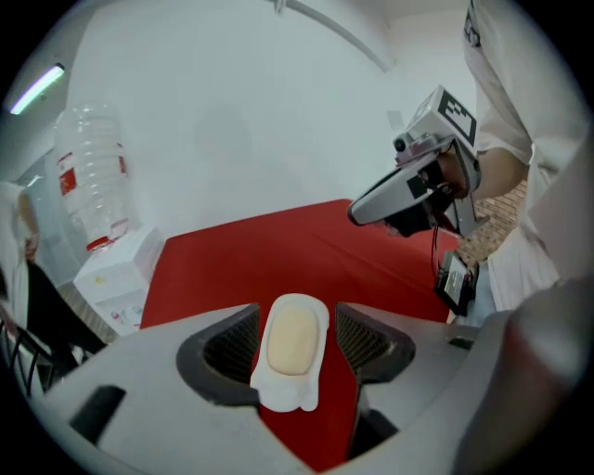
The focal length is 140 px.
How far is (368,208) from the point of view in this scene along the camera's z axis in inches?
4.99

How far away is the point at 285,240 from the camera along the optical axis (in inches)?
18.75

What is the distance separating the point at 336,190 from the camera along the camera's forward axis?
93.6cm

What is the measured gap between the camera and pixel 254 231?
1.785ft

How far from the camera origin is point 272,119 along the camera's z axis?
0.54 meters

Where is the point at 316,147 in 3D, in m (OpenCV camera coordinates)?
(0.106, -0.514, 0.728)

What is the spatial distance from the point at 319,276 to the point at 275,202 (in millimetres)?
515

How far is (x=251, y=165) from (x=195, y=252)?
439 millimetres

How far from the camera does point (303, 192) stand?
0.80m

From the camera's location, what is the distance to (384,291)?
26.9 centimetres

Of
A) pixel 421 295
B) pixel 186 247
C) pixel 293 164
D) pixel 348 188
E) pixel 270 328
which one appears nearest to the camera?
pixel 270 328

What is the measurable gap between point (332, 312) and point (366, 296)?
8.3cm

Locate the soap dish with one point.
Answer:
[283, 394]

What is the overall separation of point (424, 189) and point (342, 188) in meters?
0.94

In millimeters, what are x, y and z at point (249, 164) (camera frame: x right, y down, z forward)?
(-220, -328, 578)

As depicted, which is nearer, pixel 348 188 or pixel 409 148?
pixel 409 148

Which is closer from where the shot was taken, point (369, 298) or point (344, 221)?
point (369, 298)

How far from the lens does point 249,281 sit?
0.32 m
